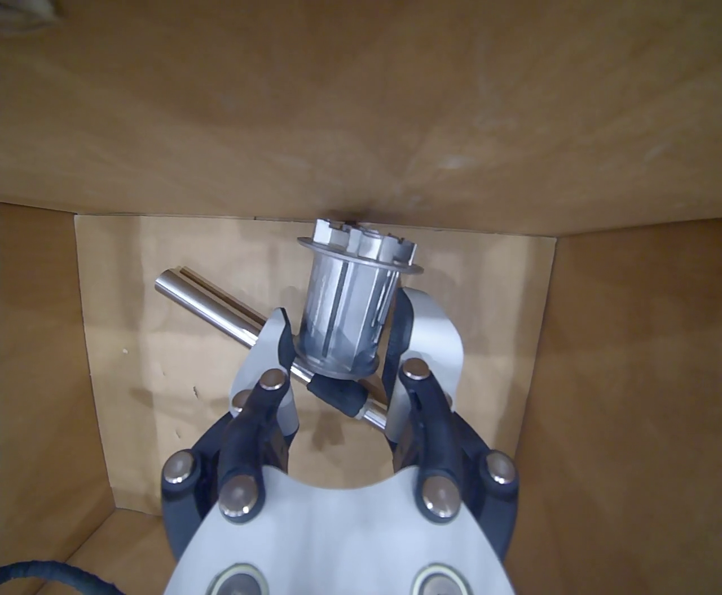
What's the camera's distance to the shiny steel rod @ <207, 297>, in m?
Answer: The camera is 0.154 m from the shiny steel rod @ <207, 297>.
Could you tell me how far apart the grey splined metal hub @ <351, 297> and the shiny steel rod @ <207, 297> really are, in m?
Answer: About 0.090 m, straight-line.
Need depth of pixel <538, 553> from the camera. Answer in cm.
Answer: Maybe 14.4 cm.
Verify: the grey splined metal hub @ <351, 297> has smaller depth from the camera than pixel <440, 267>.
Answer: yes
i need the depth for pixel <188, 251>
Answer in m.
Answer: It's about 0.159 m away.
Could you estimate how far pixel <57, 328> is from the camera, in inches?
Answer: About 6.1 in from the camera.
